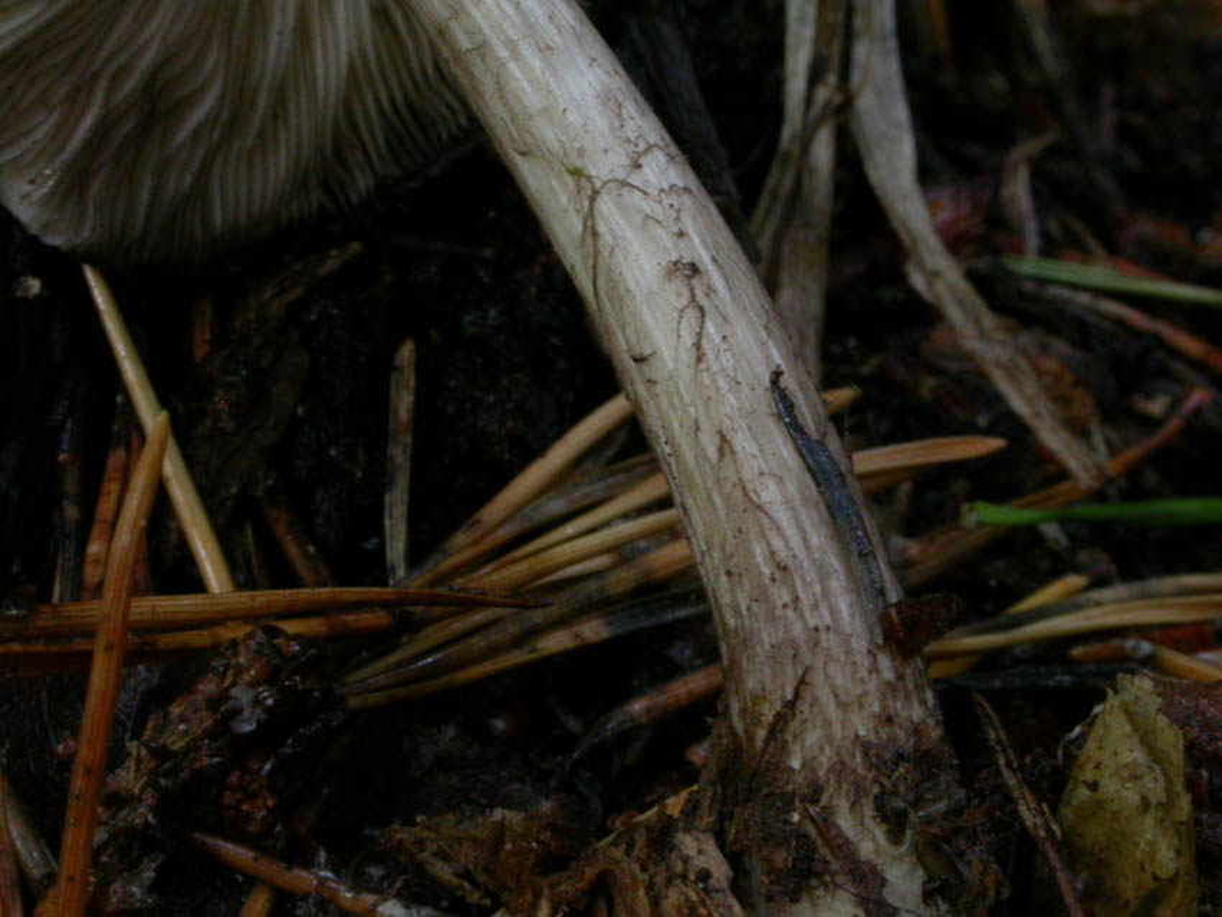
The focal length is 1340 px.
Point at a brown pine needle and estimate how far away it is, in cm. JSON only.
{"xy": [538, 648], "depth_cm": 6.9}
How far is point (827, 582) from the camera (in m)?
0.060
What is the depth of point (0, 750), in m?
0.064
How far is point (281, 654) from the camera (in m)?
0.063
